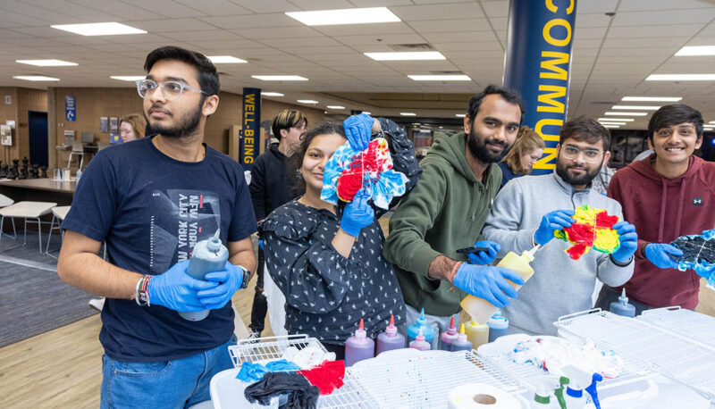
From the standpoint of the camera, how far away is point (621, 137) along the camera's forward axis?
23.3 metres

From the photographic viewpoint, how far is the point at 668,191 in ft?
7.53

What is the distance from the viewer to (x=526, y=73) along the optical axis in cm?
357

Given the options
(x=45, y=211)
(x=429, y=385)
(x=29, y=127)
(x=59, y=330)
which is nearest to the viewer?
(x=429, y=385)

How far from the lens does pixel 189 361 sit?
58.2 inches

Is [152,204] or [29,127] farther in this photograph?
[29,127]

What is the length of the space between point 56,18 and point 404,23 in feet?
15.4

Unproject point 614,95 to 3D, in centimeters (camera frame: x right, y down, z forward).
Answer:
(622, -265, 1132)

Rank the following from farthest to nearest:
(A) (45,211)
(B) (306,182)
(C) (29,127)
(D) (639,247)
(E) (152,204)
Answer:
1. (C) (29,127)
2. (A) (45,211)
3. (D) (639,247)
4. (B) (306,182)
5. (E) (152,204)

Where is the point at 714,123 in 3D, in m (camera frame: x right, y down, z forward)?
(13.52, -3.06, 17.70)

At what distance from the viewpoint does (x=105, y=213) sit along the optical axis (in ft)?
4.49

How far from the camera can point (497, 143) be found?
1.88 meters

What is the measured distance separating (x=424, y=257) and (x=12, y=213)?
270 inches

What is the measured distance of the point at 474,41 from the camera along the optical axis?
6516 mm

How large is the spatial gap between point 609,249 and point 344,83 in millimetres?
10348

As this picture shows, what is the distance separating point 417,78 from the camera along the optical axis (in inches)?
397

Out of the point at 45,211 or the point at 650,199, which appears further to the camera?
the point at 45,211

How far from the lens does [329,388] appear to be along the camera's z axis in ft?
3.67

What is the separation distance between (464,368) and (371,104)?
1597 centimetres

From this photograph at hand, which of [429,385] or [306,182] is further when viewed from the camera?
[306,182]

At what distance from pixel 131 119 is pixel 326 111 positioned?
16557 mm

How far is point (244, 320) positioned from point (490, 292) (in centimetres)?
329

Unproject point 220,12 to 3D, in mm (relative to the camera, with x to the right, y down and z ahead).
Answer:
(-1671, -2335, 5695)
